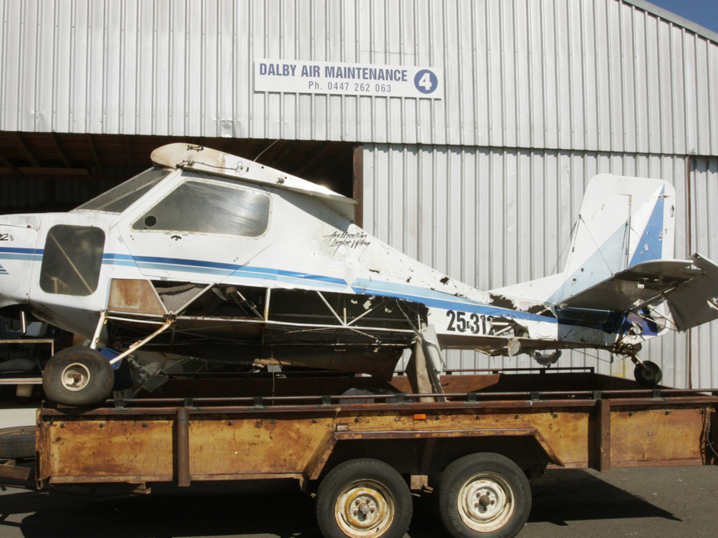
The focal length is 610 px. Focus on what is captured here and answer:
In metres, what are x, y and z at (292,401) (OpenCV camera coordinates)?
(-0.70, 1.39, 6.40)

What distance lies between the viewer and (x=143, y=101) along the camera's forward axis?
32.2 ft

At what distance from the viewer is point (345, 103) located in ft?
34.2

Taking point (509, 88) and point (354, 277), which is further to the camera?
point (509, 88)

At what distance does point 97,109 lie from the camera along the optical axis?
972 centimetres

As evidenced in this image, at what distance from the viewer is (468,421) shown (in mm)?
5186

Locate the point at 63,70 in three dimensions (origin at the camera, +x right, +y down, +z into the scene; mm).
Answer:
(-4750, -3185, 9663)

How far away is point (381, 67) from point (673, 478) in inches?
295

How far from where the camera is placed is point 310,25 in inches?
410

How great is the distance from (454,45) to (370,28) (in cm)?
151

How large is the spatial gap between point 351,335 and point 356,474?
6.38 ft

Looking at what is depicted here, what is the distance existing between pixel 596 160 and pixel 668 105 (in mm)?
1763

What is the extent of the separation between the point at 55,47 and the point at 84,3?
2.79 feet

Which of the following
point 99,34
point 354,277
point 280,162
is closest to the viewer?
point 354,277

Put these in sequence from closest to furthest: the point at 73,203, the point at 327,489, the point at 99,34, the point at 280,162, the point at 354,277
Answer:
the point at 327,489
the point at 354,277
the point at 99,34
the point at 280,162
the point at 73,203

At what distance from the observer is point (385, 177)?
1059cm

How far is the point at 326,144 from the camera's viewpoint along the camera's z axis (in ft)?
35.4

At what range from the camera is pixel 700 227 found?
1172 centimetres

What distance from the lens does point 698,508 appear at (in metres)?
6.31

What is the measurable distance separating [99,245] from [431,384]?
137 inches

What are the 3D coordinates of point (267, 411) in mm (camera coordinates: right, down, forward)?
(-730, 1136, 4859)

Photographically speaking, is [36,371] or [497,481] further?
[36,371]

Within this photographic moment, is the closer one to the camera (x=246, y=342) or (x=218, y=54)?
(x=246, y=342)
